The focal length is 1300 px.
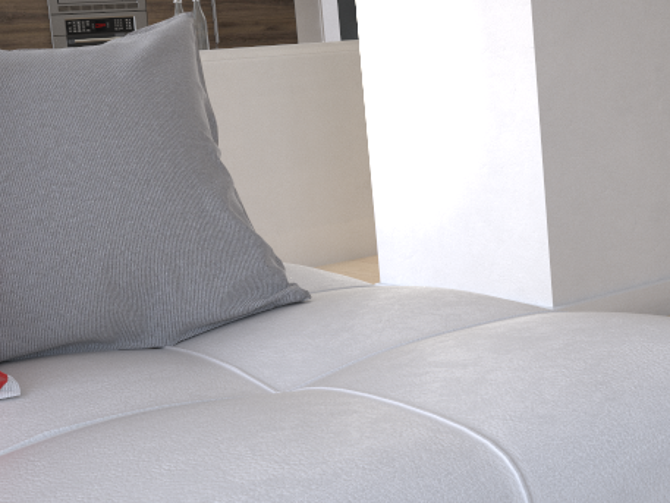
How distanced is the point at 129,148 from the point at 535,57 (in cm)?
176

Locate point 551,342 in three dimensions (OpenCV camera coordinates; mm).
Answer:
(240, 100, 1426)

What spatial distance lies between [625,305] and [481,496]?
240 centimetres

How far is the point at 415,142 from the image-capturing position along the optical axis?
12.1ft

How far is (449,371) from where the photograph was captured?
137 centimetres

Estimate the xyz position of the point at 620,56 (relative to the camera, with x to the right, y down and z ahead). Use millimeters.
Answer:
(759, -518, 3392)

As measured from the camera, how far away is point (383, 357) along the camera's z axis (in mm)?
1496

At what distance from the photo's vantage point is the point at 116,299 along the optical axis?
1642 mm

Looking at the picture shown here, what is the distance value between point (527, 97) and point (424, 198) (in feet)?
1.76

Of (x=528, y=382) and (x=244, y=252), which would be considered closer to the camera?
(x=528, y=382)

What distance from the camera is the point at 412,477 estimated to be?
112cm

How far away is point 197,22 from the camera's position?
536 cm

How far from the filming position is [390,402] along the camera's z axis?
1297 millimetres

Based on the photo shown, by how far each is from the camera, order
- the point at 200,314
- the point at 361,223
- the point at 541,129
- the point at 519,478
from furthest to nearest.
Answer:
the point at 361,223 > the point at 541,129 > the point at 200,314 > the point at 519,478

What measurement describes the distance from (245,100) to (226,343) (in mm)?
3212

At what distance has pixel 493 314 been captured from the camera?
169 cm

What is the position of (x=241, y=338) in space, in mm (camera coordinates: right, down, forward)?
(-117, 109, 1659)

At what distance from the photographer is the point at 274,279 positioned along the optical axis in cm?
177

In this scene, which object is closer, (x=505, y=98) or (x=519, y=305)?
(x=519, y=305)

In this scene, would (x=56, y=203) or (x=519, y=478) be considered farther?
(x=56, y=203)

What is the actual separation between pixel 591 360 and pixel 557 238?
1.98m

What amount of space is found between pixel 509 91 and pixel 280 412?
2186 mm

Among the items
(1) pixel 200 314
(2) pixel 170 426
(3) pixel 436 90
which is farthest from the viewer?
(3) pixel 436 90
